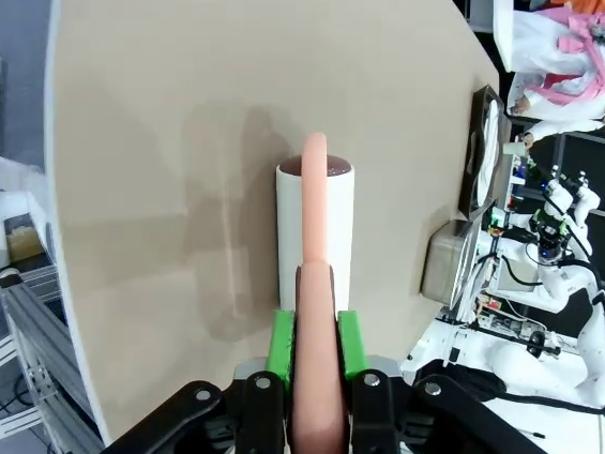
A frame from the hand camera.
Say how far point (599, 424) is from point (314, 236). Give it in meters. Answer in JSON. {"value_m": 4.395}
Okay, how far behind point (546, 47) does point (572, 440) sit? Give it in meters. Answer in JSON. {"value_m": 1.157}
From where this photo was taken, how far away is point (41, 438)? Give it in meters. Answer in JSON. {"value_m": 0.895}
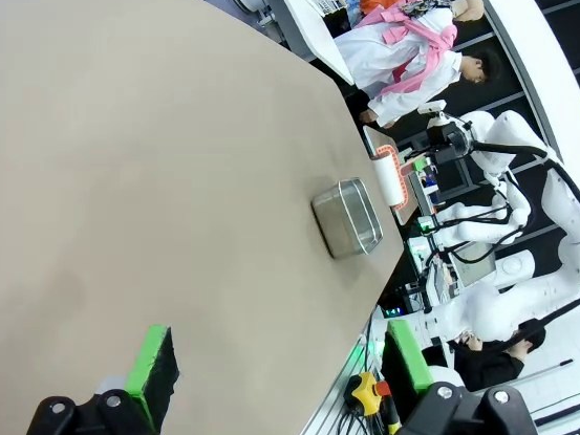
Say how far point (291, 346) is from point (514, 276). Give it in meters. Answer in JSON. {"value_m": 4.453}
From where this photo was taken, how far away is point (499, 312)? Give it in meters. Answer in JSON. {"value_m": 0.867}
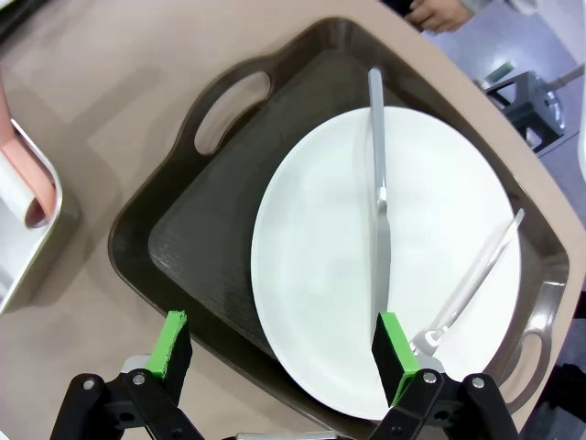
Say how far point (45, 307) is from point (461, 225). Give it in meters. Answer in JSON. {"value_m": 0.360}
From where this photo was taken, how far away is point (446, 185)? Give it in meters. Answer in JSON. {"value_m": 0.271}
